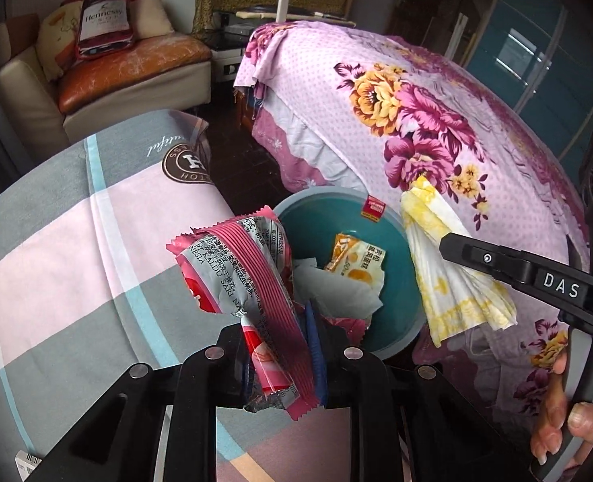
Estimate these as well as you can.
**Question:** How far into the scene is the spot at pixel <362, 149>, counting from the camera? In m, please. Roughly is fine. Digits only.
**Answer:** 0.42

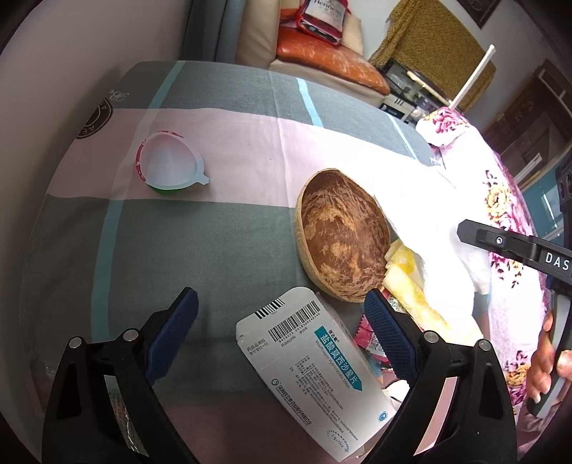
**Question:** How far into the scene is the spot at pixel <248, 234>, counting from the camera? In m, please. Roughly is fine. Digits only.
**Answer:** 0.17

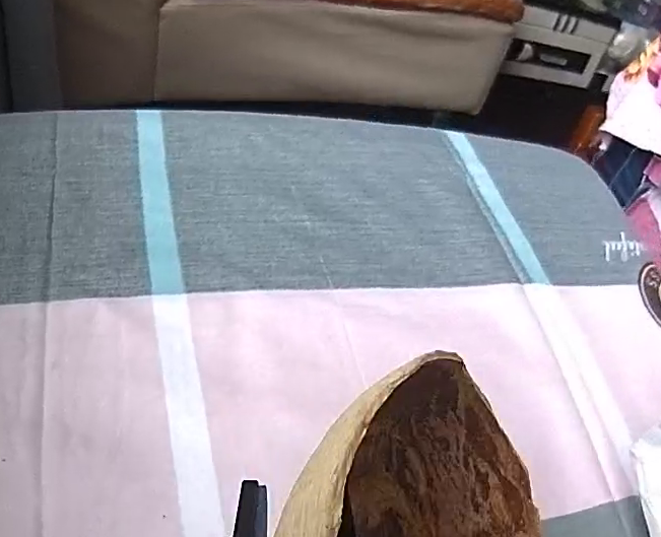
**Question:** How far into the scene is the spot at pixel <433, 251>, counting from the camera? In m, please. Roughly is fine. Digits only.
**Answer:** 0.34

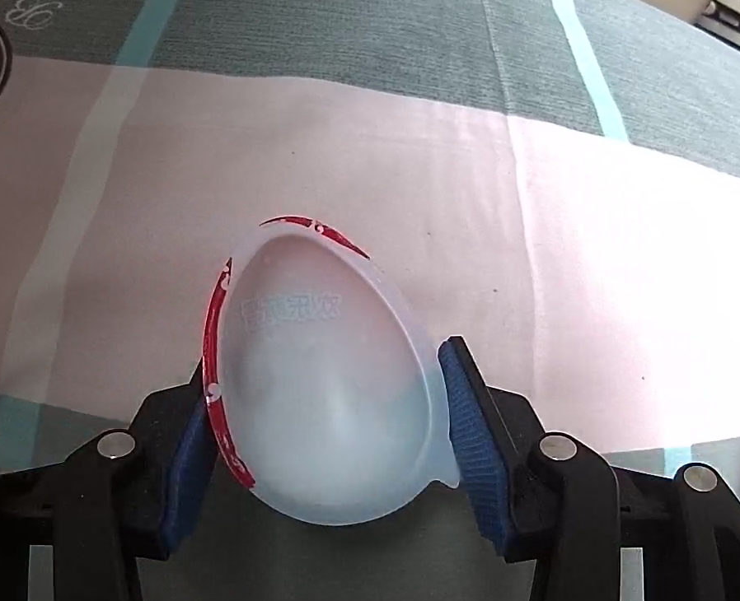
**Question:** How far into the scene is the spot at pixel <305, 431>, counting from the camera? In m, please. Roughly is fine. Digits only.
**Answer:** 0.11

